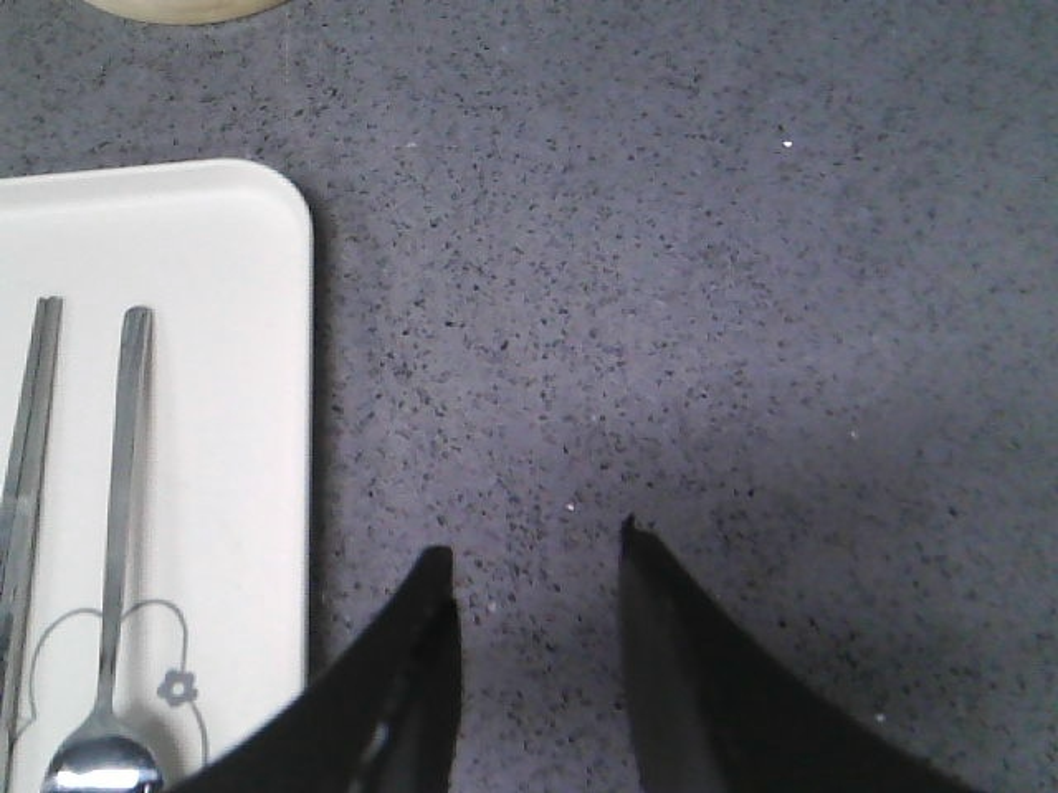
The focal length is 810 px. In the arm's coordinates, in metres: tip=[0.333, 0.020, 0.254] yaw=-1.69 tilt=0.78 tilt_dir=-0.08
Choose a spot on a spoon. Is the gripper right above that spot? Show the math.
Spoon: at (104, 759)
Where the gripper would land: (563, 678)
Gap right in the picture ≈ -0.130 m
Gap up in the picture ≈ -0.019 m
Picture right, in the arm's axes = (cos(yaw), sin(yaw)) = (cos(-1.69), sin(-1.69)) = (-0.119, -0.993)
Picture up, in the arm's axes = (-sin(yaw), cos(yaw)) = (0.993, -0.119)
Move = gap right × picture right + gap up × picture up = -0.130 × (-0.119, -0.993) + (-0.019) × (0.993, -0.119) = (-0.003, 0.131) m
Target = tip + move = (0.333, 0.020) + (-0.003, 0.131) = (0.330, 0.151) m
Distance to move = √((-0.003)² + 0.131²) = 0.131 m
Lined up (within 0.02 m)? 0.131 ≥ 0.02, so no
